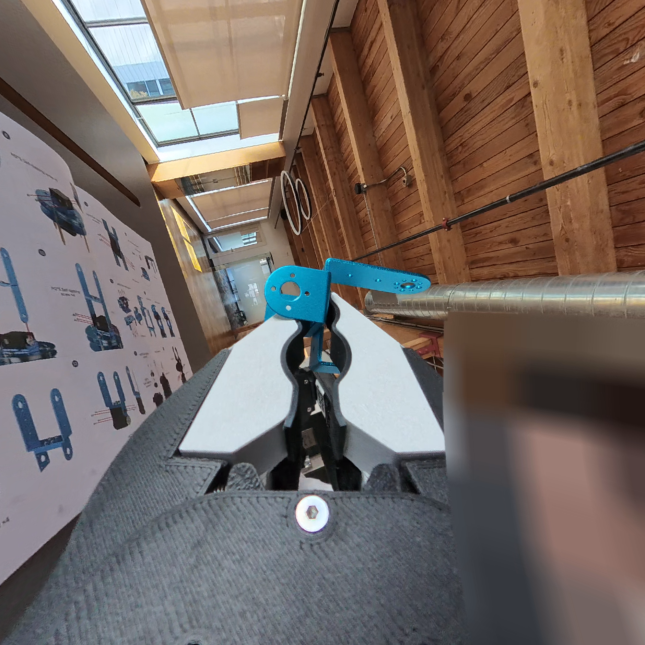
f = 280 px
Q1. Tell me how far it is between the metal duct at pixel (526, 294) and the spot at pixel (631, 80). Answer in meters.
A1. Around 1.212 meters.

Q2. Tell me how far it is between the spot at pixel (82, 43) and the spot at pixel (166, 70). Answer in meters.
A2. Around 0.943 meters.

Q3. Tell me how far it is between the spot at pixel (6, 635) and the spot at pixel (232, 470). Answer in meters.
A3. Around 0.174 meters.

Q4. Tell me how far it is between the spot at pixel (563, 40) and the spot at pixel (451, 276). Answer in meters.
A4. Around 1.738 meters.

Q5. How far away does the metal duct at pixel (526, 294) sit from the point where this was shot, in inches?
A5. Around 66.6 inches.

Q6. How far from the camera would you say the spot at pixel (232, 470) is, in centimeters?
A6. Around 6.0 centimeters.

